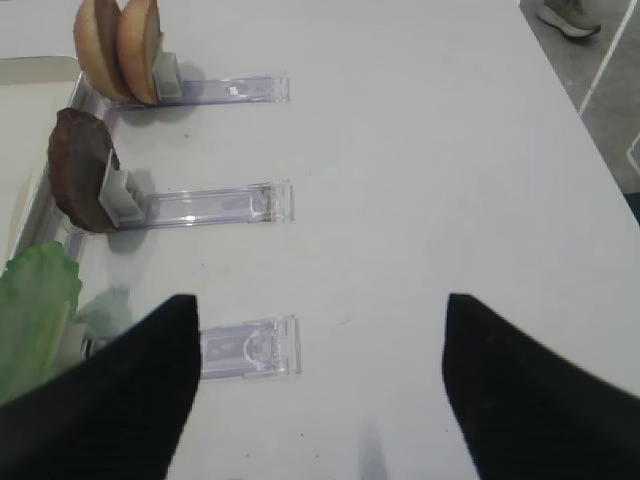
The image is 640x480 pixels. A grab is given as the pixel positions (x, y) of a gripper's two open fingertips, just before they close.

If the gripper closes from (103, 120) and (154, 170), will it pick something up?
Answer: No

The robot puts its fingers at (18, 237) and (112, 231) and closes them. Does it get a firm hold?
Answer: No

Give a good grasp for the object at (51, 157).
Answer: [[38, 161], [123, 155]]

